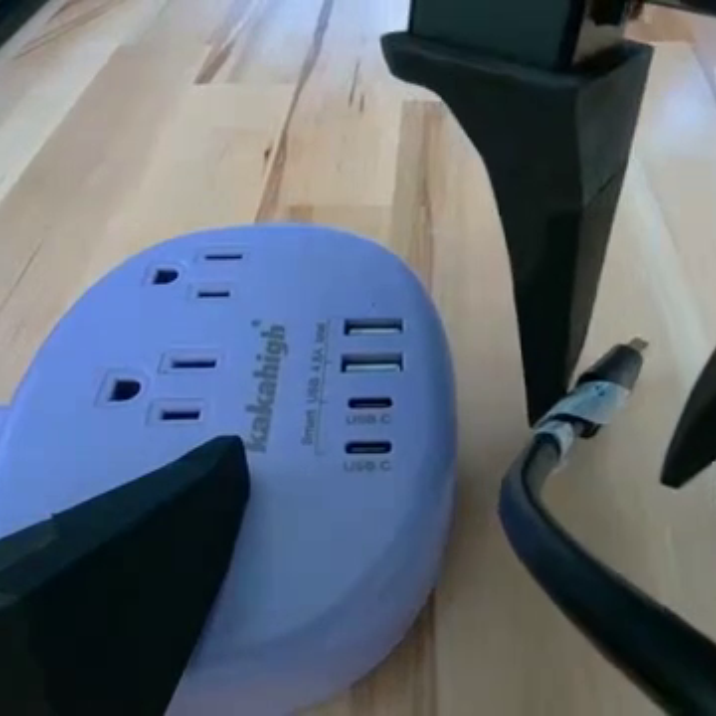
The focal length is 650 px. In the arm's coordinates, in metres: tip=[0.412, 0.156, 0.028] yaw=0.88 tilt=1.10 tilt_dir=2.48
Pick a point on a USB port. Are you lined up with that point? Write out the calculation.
USB port: at (370, 358)
Going straight down, the gripper lands at: (489, 573)
Gap right in the picture ≈ -0.024 m
Gap up in the picture ≈ 0.037 m
Picture right, in the arm's axes = (cos(yaw), sin(yaw)) = (cos(0.88), sin(0.88)) = (0.637, 0.771)
Picture up, in the arm's axes = (-sin(yaw), cos(yaw)) = (-0.771, 0.637)
Move = gap right · picture right + gap up · picture up = -0.024 · (0.637, 0.771) + 0.037 · (-0.771, 0.637) = (-0.044, 0.005) m
Target = tip + move = (0.412, 0.156) + (-0.044, 0.005) = (0.368, 0.161) m
Distance to move = √((-0.044)² + 0.005²) = 0.044 m
Lined up (within 0.02 m)? 0.044 ≥ 0.02, so no
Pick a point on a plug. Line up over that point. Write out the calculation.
Plug: at (609, 372)
Going straight down, the gripper lands at: (489, 573)
Gap right in the picture ≈ 0.031 m
Gap up in the picture ≈ 0.041 m
Picture right, in the arm's axes = (cos(yaw), sin(yaw)) = (cos(0.88), sin(0.88)) = (0.637, 0.771)
Picture up, in the arm's axes = (-sin(yaw), cos(yaw)) = (-0.771, 0.637)
Move = gap right · picture right + gap up · picture up = 0.031 · (0.637, 0.771) + 0.041 · (-0.771, 0.637) = (-0.012, 0.050) m
Target = tip + move = (0.412, 0.156) + (-0.012, 0.050) = (0.400, 0.206) m
Distance to move = √((-0.012)² + 0.050²) = 0.051 m
Lined up before moving (within 0.02 m)? 0.051 ≥ 0.02, so no
